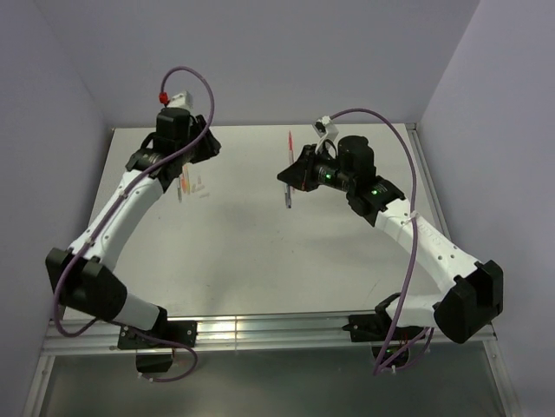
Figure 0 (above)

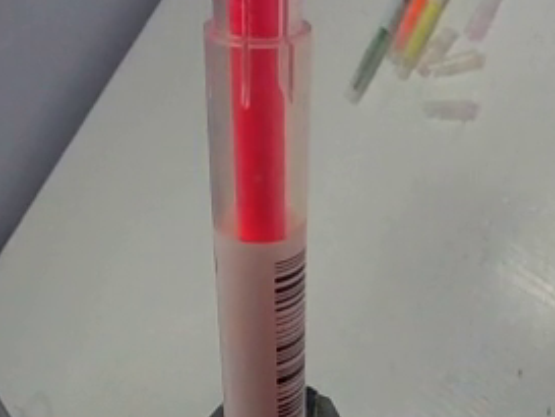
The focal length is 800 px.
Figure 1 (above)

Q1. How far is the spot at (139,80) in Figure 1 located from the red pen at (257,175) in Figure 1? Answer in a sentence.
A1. Taking depth into account, the spot at (139,80) in Figure 1 and the red pen at (257,175) in Figure 1 are 67.2 cm apart.

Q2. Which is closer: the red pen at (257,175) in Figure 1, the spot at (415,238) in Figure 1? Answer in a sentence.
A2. Comparing the red pen at (257,175) in Figure 1 and the spot at (415,238) in Figure 1, the smaller distance from the camera belongs to the red pen at (257,175) in Figure 1.

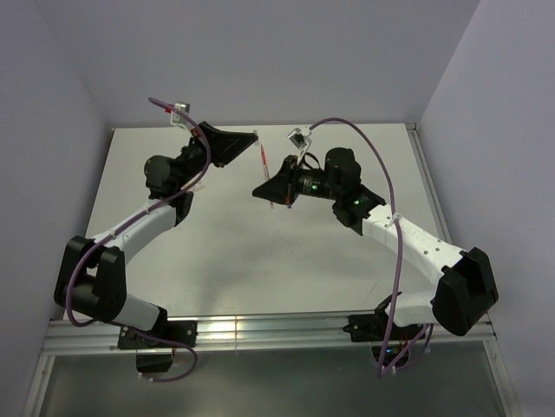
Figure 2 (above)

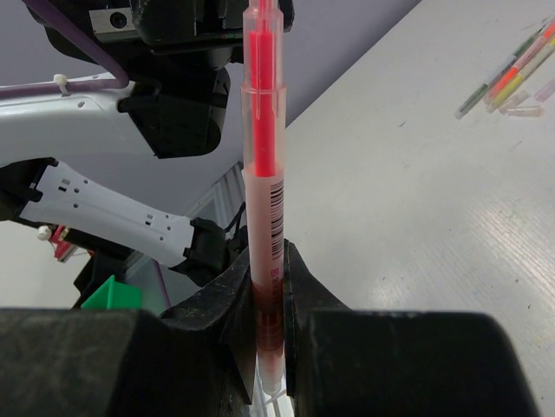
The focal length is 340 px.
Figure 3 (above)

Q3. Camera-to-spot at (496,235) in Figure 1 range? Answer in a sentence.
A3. The spot at (496,235) in Figure 1 has a depth from the camera of 45.4 cm.

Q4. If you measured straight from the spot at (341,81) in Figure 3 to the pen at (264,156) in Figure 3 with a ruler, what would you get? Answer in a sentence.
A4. From the spot at (341,81) in Figure 3 to the pen at (264,156) in Figure 3 it is 65.5 cm.

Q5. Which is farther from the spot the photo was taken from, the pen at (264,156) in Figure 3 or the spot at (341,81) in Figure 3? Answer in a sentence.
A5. When the pen at (264,156) in Figure 3 and the spot at (341,81) in Figure 3 are compared by camera distance, the farther is the spot at (341,81) in Figure 3.

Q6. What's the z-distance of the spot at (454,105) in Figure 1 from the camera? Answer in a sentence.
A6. From the lens, the spot at (454,105) in Figure 1 is about 51.0 cm away.

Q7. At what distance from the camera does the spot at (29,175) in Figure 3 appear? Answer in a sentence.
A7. The estimated depth of the spot at (29,175) in Figure 3 from the camera is 36.5 cm.

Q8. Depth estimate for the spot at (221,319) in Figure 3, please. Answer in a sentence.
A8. The z-distance from the camera to the spot at (221,319) in Figure 3 is 6.8 cm.

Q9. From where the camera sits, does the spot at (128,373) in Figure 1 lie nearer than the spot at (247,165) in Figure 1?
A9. no

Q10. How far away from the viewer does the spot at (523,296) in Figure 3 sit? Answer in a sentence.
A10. The range from the camera to the spot at (523,296) in Figure 3 is 32.7 cm.

